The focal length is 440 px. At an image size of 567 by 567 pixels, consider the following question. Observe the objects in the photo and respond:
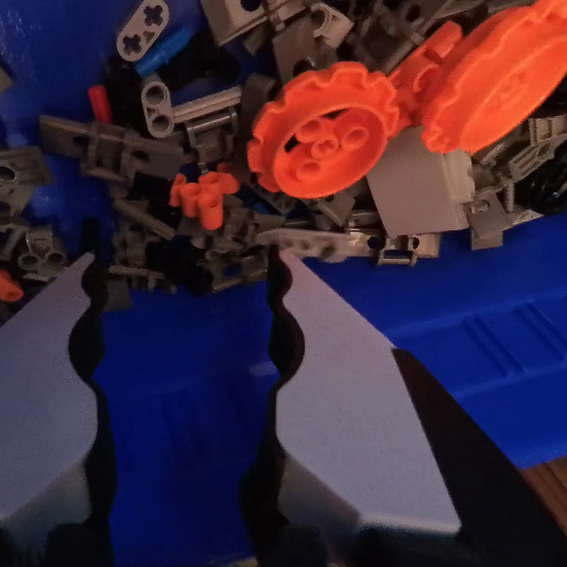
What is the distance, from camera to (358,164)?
5.25 inches

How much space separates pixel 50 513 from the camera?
0.06 meters

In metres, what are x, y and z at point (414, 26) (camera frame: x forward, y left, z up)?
(0.118, -0.029, 0.061)

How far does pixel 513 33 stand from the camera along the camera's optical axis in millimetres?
116

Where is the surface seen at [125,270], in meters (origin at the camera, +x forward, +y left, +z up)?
(0.144, 0.055, 0.004)

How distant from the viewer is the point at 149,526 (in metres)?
0.12

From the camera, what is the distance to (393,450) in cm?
7.6

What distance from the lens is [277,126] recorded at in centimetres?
11.6

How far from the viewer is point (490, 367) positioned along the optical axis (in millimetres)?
175

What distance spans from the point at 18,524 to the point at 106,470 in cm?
1.6

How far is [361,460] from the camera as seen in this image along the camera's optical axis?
7.3 centimetres

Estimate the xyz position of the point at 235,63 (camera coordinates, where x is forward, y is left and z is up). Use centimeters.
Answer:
(11.8, 1.4, 5.8)

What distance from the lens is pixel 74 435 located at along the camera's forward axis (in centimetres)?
6.7

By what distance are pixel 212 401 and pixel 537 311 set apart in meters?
0.13
